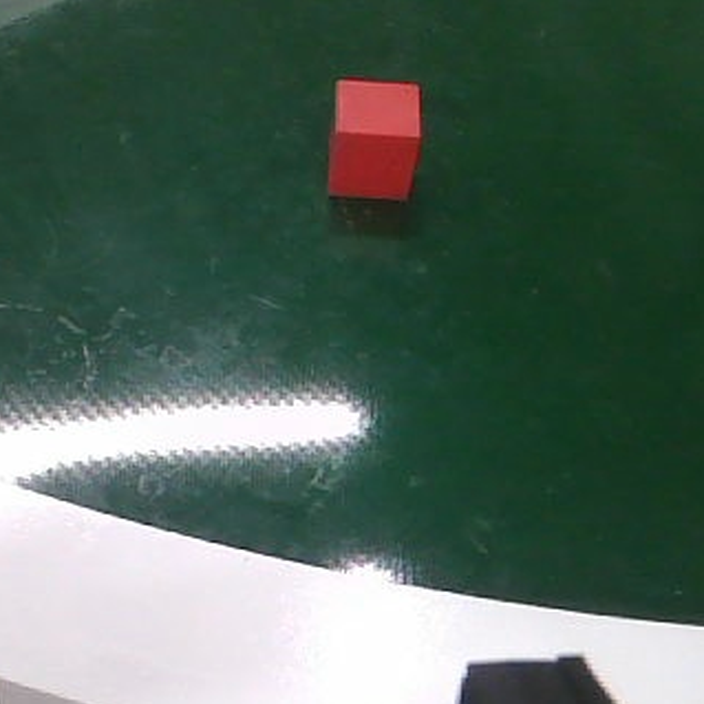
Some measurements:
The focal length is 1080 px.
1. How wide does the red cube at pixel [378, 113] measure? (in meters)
~0.036 m
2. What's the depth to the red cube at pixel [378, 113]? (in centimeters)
~45.2 cm
